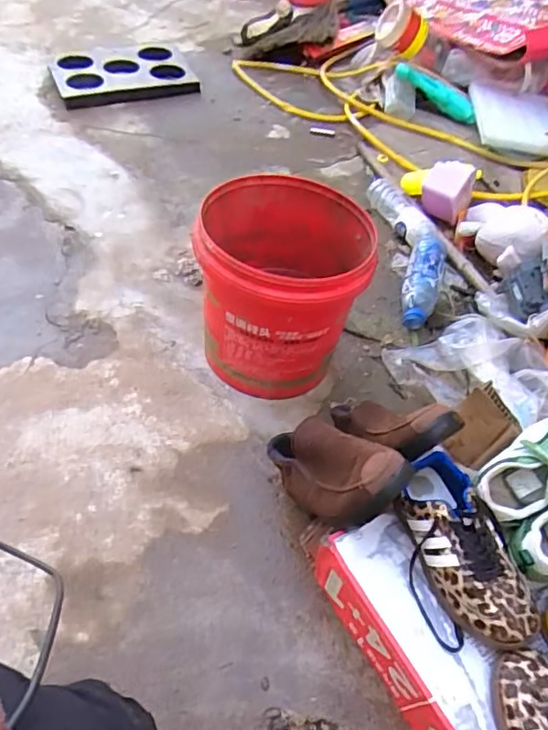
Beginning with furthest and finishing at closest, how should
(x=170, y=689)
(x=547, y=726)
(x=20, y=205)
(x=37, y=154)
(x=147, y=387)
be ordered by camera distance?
(x=37, y=154)
(x=20, y=205)
(x=147, y=387)
(x=170, y=689)
(x=547, y=726)

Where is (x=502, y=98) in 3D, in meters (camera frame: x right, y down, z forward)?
(0.626, -0.722, 1.531)

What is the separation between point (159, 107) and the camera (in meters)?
1.511

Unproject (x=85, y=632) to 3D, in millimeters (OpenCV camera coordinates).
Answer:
(-238, 339, 674)

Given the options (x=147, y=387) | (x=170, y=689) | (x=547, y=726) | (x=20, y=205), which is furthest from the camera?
(x=20, y=205)

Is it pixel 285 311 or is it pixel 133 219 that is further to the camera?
pixel 133 219

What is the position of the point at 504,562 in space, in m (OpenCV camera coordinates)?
(0.243, 0.208, 0.551)

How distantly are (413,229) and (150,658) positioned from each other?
3.033 feet

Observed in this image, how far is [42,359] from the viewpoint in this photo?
939 millimetres

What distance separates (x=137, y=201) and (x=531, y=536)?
1041mm

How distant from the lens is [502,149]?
4.495ft

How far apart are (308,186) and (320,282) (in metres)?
0.229

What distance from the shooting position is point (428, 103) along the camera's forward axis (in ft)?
4.948

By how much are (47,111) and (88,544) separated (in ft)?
3.914

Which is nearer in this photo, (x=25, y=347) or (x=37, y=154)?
(x=25, y=347)

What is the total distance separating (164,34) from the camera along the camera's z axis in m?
1.900

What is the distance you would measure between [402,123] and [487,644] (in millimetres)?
1334

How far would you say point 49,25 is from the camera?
178.6 centimetres

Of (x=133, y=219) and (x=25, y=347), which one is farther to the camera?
(x=133, y=219)

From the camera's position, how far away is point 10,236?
1137mm

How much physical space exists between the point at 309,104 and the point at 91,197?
68.8 centimetres

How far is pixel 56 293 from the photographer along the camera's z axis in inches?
41.00

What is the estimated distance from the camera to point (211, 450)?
84.0 centimetres
